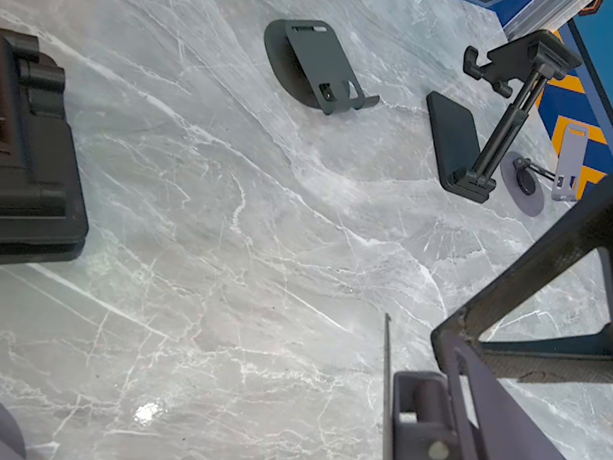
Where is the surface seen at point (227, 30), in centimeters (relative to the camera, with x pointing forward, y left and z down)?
(40.2, 5.6, -14.3)

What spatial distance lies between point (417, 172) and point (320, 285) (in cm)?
17.5

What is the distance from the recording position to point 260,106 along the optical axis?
388 millimetres

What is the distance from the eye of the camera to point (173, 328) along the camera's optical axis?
0.285m

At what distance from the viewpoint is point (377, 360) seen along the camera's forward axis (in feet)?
1.137

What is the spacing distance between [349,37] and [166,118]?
22.6 cm

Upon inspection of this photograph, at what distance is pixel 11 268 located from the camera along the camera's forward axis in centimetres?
25.9

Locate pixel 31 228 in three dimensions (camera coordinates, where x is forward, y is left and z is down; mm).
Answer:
(248, 123, 1)

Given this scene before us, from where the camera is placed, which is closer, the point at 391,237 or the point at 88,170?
the point at 88,170

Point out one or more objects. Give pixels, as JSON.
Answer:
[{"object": "phone stand", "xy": [506, 448]}]

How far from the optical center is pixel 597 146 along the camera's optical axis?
666 mm

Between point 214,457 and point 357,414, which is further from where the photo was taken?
point 357,414

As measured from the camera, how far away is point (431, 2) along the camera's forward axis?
60.6cm

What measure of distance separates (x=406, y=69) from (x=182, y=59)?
0.252 meters

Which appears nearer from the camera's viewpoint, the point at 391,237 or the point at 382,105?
the point at 391,237

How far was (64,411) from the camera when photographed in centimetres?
24.4

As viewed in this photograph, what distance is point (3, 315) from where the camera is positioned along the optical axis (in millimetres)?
250

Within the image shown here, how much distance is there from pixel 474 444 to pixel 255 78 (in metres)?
0.347
